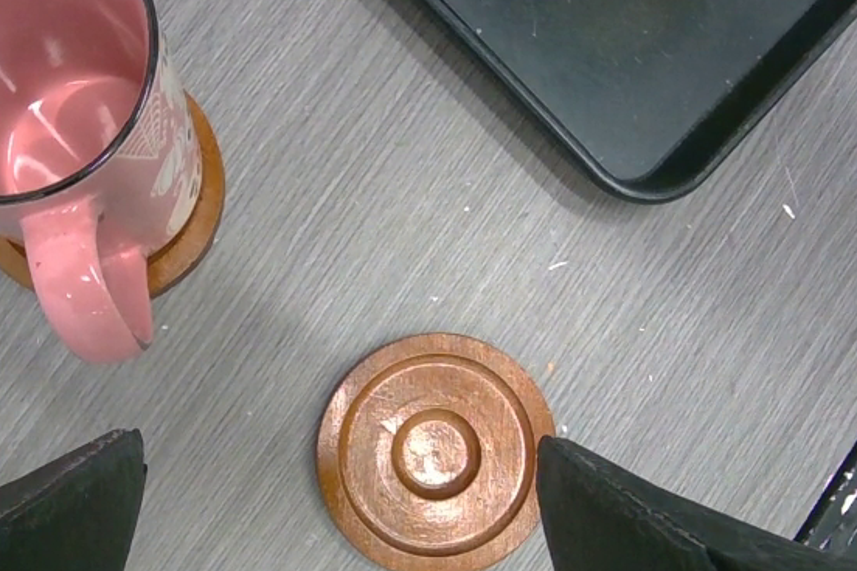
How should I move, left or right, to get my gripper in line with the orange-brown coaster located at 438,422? right
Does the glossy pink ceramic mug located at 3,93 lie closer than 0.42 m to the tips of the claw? yes
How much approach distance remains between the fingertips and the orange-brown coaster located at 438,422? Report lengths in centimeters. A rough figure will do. roughly 9 cm
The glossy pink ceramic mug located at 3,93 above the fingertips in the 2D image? yes
